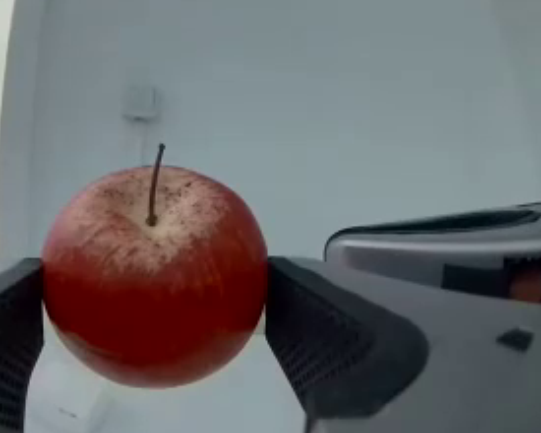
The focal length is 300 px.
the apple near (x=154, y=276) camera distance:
94mm
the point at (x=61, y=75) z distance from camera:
519mm
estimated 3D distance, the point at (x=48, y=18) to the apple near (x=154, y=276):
776mm
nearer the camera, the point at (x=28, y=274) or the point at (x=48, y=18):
The point at (x=28, y=274)
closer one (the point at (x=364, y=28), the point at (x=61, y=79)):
The point at (x=61, y=79)
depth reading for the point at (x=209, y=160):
676mm
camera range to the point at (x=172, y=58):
590mm
